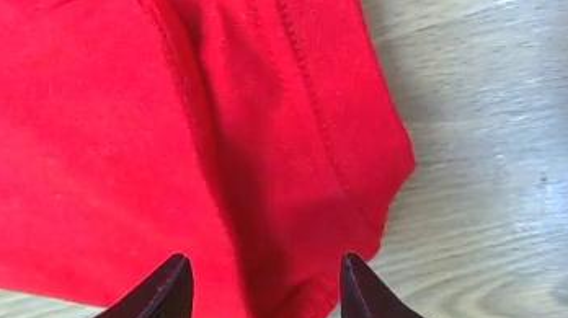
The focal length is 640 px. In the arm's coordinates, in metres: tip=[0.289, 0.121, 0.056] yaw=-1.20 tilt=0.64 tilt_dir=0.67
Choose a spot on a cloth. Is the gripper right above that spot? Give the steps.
Cloth: pixel (67, 54)
Going straight down, the gripper lands at: (292, 223)
Gap right in the image ≈ -0.064 m
Gap up in the image ≈ 0.047 m
Image right, in the arm's axes = (cos(yaw), sin(yaw)) = (cos(-1.20), sin(-1.20)) = (0.362, -0.932)
Image up, in the arm's axes = (-sin(yaw), cos(yaw)) = (0.932, 0.362)
Move = gap right × image right + gap up × image up = -0.064 × (0.362, -0.932) + 0.047 × (0.932, 0.362) = (0.021, 0.077) m
Target = tip + move = (0.289, 0.121) + (0.021, 0.077) = (0.310, 0.198) m
Length of the move = √(0.021² + 0.077²) = 0.080 m
Lined up (within 0.02 m)? 0.080 ≥ 0.02, so no
